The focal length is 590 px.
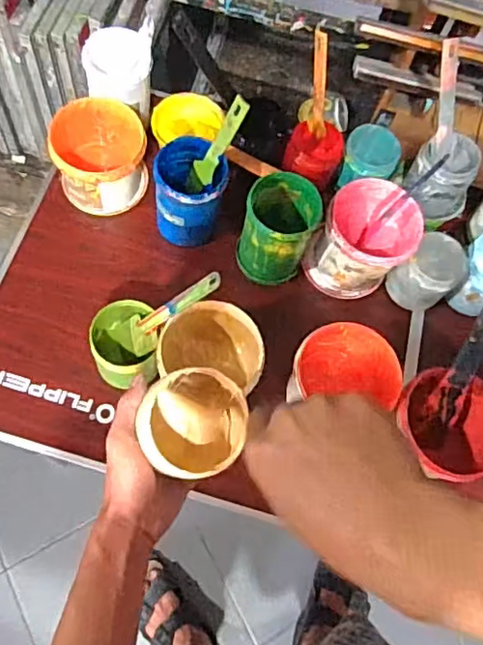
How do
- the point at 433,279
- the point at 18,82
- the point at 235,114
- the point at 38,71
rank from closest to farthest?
the point at 235,114
the point at 433,279
the point at 38,71
the point at 18,82

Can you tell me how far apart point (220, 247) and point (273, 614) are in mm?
881

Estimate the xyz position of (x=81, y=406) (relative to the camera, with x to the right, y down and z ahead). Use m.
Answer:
(-0.213, 0.109, 0.788)

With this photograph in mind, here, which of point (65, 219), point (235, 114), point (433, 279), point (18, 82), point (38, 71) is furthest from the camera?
point (18, 82)

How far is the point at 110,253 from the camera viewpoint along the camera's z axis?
0.88m

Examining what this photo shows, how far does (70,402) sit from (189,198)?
0.31m

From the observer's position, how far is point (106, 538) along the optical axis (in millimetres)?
487

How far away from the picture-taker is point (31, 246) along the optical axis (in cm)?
84.7

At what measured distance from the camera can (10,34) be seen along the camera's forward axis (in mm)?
1134

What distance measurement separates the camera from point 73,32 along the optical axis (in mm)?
1064

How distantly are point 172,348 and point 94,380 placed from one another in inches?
4.69

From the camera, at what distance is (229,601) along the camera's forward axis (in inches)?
53.99

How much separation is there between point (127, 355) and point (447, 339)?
465 millimetres

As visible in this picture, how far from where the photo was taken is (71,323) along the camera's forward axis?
2.679ft

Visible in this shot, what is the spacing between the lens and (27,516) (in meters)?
1.39

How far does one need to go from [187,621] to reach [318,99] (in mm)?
1081

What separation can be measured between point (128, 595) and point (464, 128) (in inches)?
67.87

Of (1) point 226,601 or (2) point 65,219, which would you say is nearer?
(2) point 65,219

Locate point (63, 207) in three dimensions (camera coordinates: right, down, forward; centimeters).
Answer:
(-27.8, -18.1, 89.3)

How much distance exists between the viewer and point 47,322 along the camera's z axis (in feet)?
2.66

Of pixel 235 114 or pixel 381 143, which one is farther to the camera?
pixel 381 143

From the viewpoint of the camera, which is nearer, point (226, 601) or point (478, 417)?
point (478, 417)

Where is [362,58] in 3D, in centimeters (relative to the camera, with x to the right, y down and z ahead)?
(20.6, -45.0, 96.1)
